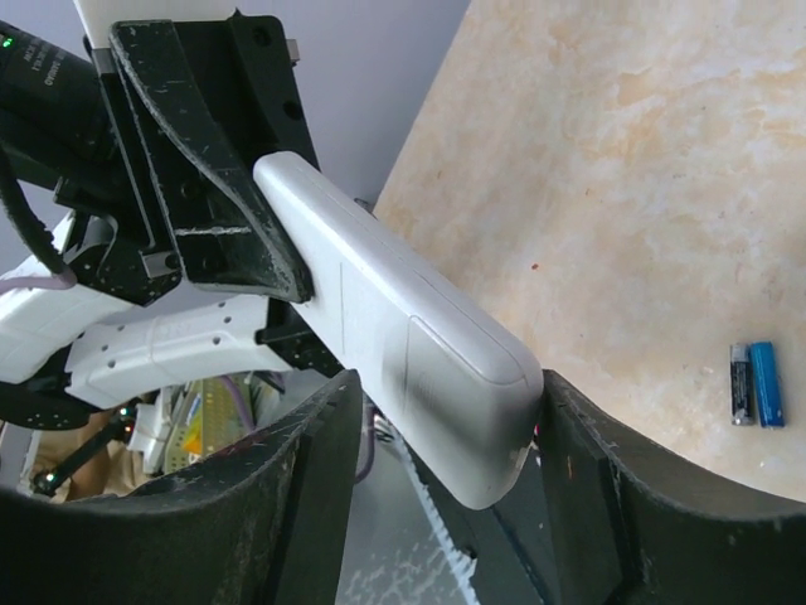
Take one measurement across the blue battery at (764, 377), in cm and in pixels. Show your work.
Physical size: about 4.2 cm
Opposite edges: (760, 343), (772, 427)
Apparent size = sqrt((772 - 760)^2 + (427 - 343)^2) = 85 px
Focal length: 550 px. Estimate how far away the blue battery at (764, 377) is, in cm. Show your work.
Depth = focal length * physical size / apparent size = 550 * 4.2 / 85 = 27.2 cm
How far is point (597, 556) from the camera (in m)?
0.084
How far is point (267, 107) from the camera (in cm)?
21.4
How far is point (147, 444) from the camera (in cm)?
132.3
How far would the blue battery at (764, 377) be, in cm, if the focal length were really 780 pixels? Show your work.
Depth = focal length * physical size / apparent size = 780 * 4.2 / 85 = 38.5 cm
